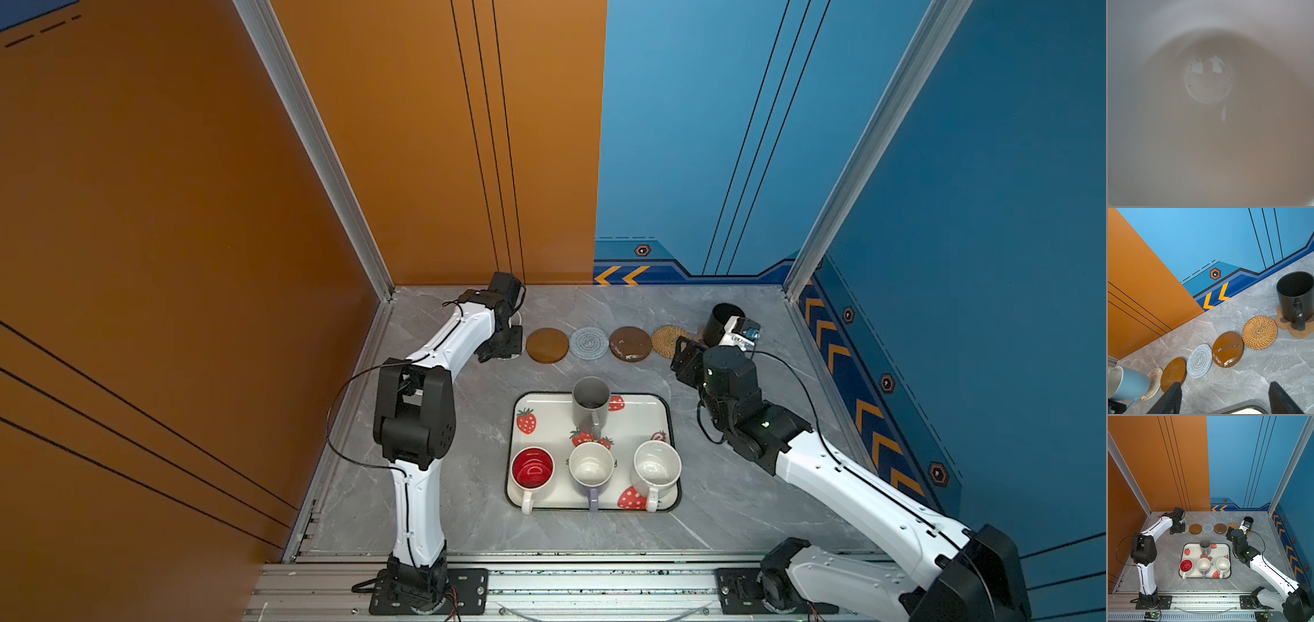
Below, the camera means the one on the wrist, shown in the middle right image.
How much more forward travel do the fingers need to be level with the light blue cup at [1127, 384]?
17.8 centimetres in the pointing direction.
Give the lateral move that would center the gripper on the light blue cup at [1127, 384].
Around 27.9 centimetres to the left.
